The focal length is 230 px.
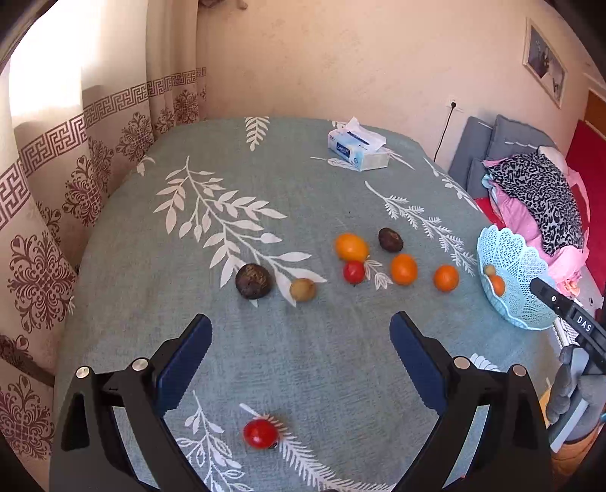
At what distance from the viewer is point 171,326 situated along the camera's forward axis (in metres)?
0.212

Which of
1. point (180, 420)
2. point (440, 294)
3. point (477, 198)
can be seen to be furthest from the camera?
point (477, 198)

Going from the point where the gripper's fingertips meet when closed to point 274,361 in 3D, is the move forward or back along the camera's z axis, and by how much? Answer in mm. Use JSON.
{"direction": "forward", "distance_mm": 78}

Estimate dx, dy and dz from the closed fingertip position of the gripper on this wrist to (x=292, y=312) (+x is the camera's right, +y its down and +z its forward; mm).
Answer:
(-8, 33, 119)

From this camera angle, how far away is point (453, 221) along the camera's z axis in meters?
0.407

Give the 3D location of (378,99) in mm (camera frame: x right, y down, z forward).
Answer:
(449, -867, 1090)

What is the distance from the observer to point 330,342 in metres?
0.228

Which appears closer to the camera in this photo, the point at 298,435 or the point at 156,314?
the point at 298,435

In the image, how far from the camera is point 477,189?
1.274m

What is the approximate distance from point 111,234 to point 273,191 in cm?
27.7

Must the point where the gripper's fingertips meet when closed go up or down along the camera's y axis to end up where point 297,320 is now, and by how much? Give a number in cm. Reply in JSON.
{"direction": "down", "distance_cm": 4.1}

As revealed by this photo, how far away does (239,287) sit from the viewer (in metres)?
0.246

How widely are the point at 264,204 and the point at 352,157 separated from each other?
0.789 ft

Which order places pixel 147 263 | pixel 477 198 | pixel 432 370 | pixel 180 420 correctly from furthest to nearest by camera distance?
pixel 477 198
pixel 147 263
pixel 180 420
pixel 432 370

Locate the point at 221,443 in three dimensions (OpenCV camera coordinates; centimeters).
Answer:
(-7.0, 17.1, 14.4)

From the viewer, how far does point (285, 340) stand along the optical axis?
22.5 centimetres

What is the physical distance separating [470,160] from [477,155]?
7.3 cm

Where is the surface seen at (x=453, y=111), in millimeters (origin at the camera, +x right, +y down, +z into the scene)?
(1051, -954, 1131)

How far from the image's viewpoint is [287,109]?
1.087m

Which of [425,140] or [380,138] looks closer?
[380,138]

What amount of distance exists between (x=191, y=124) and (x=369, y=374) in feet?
2.236

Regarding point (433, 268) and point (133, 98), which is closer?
point (433, 268)

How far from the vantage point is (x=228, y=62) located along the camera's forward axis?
2.738 ft

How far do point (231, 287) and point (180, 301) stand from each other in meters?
0.063

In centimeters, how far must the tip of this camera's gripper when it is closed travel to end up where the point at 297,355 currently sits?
11.0

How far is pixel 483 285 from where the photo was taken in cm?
28.2

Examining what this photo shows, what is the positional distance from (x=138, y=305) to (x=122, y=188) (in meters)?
0.268
